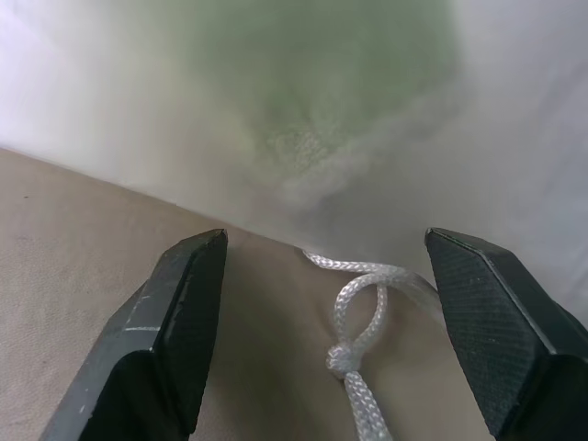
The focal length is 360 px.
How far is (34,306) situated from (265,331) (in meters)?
0.056

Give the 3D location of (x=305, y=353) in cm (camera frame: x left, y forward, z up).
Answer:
(-0.3, 10.0, -3.6)

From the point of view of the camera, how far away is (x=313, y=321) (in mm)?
105

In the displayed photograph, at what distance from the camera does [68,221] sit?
9.5 centimetres

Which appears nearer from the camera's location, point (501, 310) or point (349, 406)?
point (501, 310)

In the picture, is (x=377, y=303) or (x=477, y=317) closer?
(x=477, y=317)

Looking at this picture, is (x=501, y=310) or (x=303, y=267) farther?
(x=303, y=267)

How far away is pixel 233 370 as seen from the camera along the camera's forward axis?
0.294ft

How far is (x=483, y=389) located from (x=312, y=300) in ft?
0.160

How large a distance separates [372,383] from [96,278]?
79 millimetres

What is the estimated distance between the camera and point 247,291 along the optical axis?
0.333ft

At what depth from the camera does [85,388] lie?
0.056m

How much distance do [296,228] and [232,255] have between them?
0.068 feet

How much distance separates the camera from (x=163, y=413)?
0.212 ft

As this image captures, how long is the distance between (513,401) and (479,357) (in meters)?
0.011

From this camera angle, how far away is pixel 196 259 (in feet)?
0.250

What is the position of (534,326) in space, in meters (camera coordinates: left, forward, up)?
(-0.040, 0.061, -0.017)

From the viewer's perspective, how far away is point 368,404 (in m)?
0.097

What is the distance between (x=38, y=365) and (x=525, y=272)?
4.10 inches

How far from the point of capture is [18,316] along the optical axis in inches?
3.25

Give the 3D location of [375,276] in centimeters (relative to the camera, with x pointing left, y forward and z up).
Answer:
(-2.4, 11.2, -1.6)
